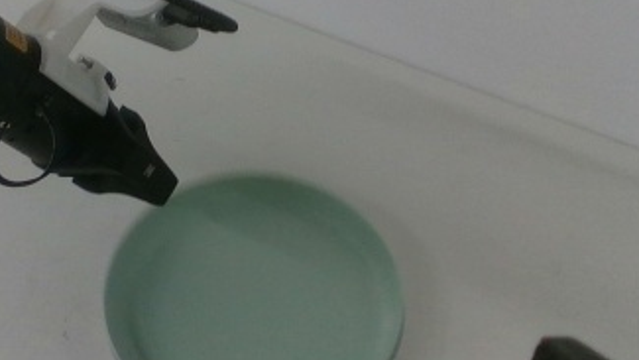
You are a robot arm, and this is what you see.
Operator: Tell me which of the surface at (504, 349) and the surface at (339, 4) sits nearer to the lens.
Robot: the surface at (504, 349)
Operator: What's nearer the camera in this picture, the surface at (596, 166) or the surface at (459, 347)?
Robot: the surface at (459, 347)
Operator: Please report the distance between the lens and the surface at (366, 99).
Robot: 72.4 cm
Operator: Distance of the surface at (608, 246) from the lens?
Robot: 63.2 cm
Operator: How far back from the lens is the surface at (561, 101)?
Robot: 69.9 cm
